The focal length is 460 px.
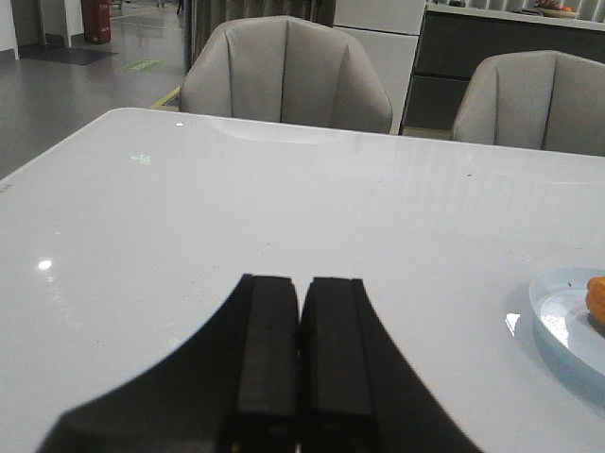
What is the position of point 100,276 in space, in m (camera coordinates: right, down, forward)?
(-0.176, 0.062, 0.405)

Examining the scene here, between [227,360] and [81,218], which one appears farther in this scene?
[81,218]

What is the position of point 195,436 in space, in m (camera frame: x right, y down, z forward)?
(-0.015, 0.031, 0.063)

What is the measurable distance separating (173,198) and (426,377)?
0.353 m

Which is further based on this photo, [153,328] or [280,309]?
[153,328]

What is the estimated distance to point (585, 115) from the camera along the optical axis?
104.2cm

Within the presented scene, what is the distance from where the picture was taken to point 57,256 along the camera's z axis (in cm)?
42.7

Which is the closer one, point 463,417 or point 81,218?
point 463,417

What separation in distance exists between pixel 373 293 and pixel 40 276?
0.290m

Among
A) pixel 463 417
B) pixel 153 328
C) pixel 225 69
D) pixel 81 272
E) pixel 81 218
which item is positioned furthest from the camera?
pixel 225 69

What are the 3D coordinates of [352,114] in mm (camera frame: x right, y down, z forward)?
(116, -216, 1100)

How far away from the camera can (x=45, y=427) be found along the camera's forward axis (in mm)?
273

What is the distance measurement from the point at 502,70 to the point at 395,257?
0.744m

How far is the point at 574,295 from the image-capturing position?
0.452 m

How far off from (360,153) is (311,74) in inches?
16.88

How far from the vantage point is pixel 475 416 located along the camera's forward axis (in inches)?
12.28

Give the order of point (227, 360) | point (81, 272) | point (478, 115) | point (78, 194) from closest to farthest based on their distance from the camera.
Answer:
point (227, 360) → point (81, 272) → point (78, 194) → point (478, 115)

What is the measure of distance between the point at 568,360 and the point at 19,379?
0.387 meters

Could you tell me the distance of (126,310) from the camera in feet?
1.212

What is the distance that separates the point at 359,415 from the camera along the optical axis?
0.071 m

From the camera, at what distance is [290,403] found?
7.3 centimetres

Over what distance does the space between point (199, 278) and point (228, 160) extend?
299mm

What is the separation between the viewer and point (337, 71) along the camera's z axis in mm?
1115
